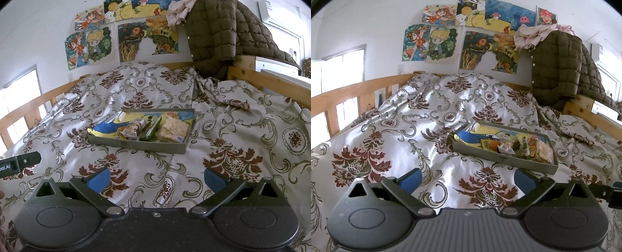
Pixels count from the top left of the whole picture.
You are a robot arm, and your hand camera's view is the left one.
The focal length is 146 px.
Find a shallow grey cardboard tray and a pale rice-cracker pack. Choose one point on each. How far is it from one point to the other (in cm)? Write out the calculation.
Shallow grey cardboard tray: at (135, 144), depth ~ 42.5 cm
Pale rice-cracker pack: at (174, 127), depth ~ 42.4 cm
Difference in the image plane ~ 12.2 cm
Depth difference = 42.5 - 42.4 = 0.1 cm
Total distance = sqrt(difference in the image plane**2 + depth difference**2) = sqrt(12.2**2 + 0.1**2) = 12.2 cm
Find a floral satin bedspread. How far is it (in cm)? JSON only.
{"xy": [233, 124], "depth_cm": 42.4}
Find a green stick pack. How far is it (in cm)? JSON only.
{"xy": [154, 126], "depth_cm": 45.1}
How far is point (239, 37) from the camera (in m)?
0.625
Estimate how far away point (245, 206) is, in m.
0.051
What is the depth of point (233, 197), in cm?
6.4
